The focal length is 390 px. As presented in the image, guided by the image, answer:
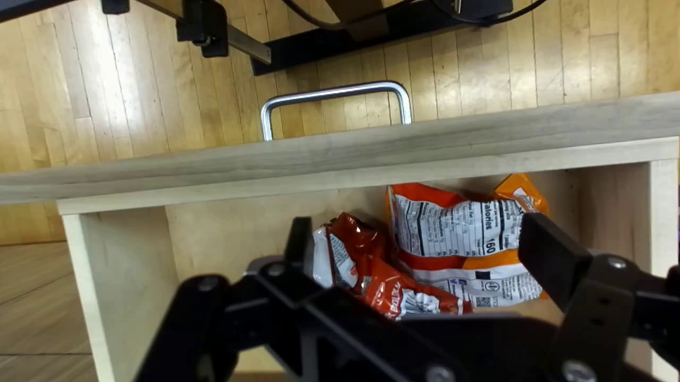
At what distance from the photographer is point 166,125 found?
1.10 metres

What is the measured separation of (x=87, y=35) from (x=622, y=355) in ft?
4.60

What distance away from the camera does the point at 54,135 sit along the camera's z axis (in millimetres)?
1178

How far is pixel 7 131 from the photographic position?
1.21 metres

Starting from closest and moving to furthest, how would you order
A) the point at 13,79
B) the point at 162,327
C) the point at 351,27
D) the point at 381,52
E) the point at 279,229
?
the point at 162,327 < the point at 279,229 < the point at 351,27 < the point at 381,52 < the point at 13,79

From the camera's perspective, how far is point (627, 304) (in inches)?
3.64

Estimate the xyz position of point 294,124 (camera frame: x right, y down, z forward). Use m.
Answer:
(-0.128, -0.177, 1.032)

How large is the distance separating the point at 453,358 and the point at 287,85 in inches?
39.93

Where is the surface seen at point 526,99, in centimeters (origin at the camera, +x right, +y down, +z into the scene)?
(43.1, -21.6, 91.6)

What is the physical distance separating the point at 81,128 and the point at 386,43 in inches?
36.52

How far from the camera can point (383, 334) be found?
0.08m

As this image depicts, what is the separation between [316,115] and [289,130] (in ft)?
0.28

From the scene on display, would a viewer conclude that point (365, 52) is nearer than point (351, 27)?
No

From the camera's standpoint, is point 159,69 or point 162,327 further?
point 159,69

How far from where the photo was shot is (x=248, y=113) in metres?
1.05

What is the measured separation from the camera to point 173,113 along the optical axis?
1095 mm

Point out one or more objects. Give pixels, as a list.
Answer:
- white-and-orange bag (457, 227)
- red bag (390, 284)

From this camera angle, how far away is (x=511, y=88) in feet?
3.02
